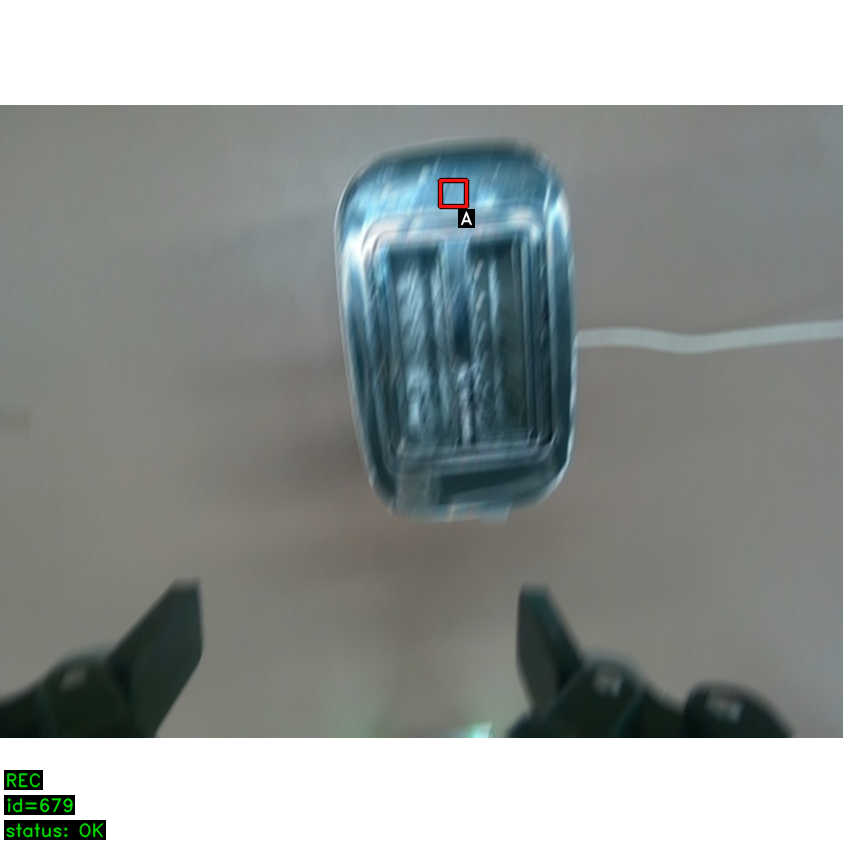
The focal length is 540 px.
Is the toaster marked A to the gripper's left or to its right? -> I'd say right.
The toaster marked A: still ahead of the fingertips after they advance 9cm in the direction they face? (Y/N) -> Y.
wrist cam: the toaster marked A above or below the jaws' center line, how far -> 17.1cm up in the wrist view.
